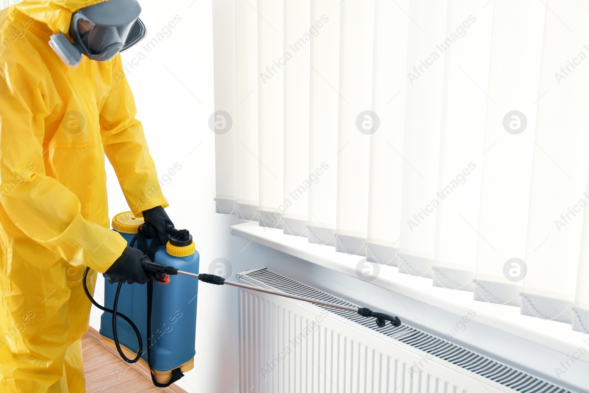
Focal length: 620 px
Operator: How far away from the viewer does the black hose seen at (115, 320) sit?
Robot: 1.99 meters
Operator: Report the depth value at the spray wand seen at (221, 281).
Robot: 1.77 meters
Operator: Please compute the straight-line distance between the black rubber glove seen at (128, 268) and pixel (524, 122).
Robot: 1.15 meters
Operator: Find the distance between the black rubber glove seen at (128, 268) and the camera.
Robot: 1.79 meters
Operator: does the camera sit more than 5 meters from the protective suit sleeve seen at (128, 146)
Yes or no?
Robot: no
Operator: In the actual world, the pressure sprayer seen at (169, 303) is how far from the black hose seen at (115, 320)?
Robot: 0.19 meters
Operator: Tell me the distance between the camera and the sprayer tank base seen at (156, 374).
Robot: 2.03 meters
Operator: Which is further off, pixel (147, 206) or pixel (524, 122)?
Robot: pixel (147, 206)
